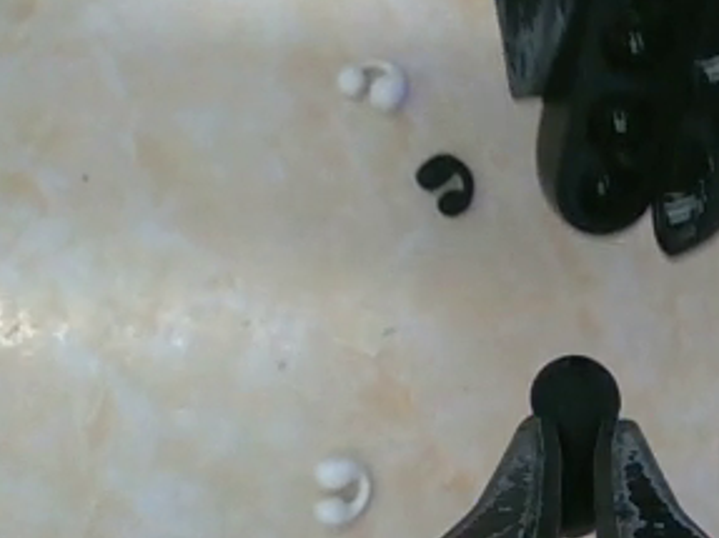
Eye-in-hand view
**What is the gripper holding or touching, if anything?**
A black object with a rounded end is between its jaws.

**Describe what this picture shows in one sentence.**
Seen from above, a few small white and black C-shaped items lie on a glossy, cream marbled surface, with larger dark objects at the upper right and gripper jaws at the lower right.

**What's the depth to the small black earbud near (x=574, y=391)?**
roughly 0.15 m

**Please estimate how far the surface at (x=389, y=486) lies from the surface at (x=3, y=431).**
roughly 0.15 m

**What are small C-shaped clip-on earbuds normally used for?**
Listening to audio

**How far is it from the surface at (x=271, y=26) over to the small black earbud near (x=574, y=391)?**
roughly 0.36 m

